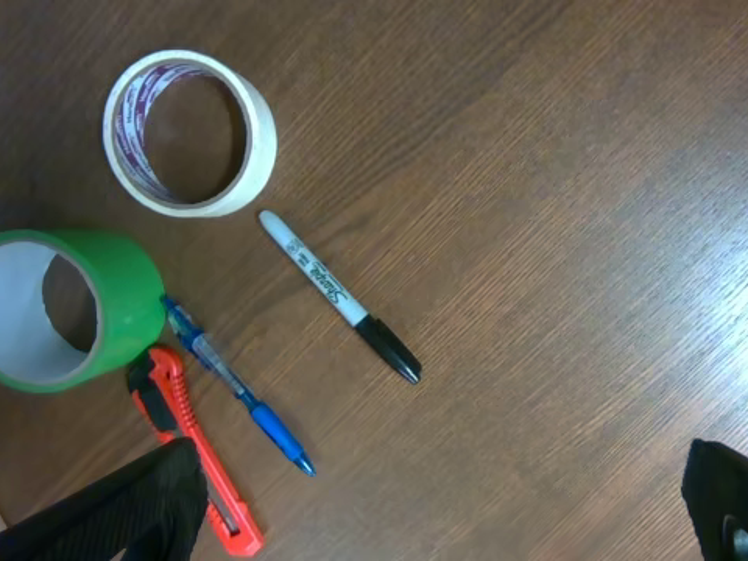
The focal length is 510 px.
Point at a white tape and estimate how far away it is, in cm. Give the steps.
Pixel: (164, 67)
Endpoints: (103, 134), (276, 134)
Size in the image = 276 - 103 = 173 px
Real size ≈ 9.4 cm
Depth = focal length * real size / size in the image = 510 * 9.4 / 173 = 27.7 cm
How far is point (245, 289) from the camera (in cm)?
31.3
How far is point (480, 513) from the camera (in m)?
0.321
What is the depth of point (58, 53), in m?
0.302
